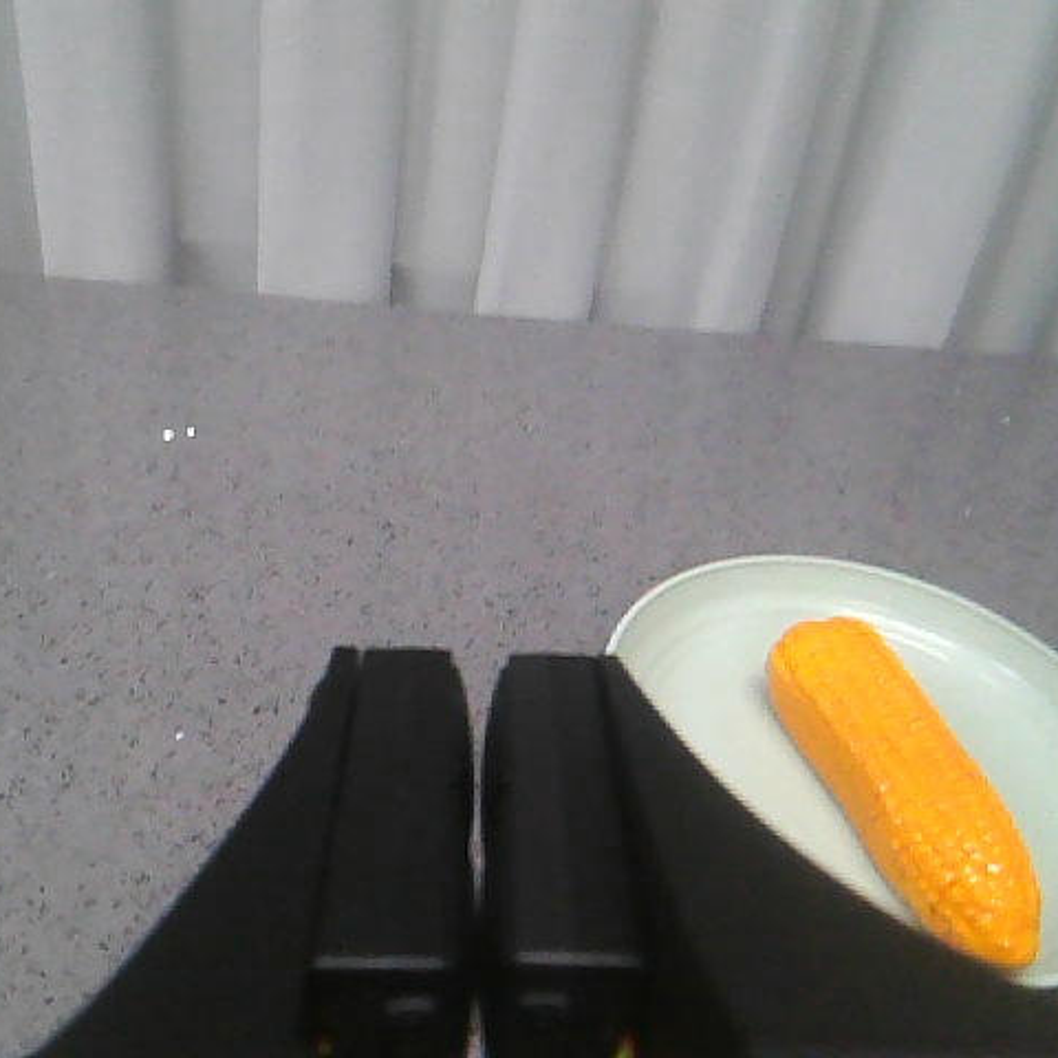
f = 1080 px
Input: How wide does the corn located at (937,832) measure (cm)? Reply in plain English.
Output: To fit around the corn located at (937,832), the fingers should spread 4.3 centimetres.
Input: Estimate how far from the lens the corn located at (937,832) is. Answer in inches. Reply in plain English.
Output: Relative to the camera, the corn located at (937,832) sits at a depth of 13.3 inches.
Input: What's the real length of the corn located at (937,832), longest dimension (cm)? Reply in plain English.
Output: The estimate for the length of the corn located at (937,832) is 12.8 centimetres.
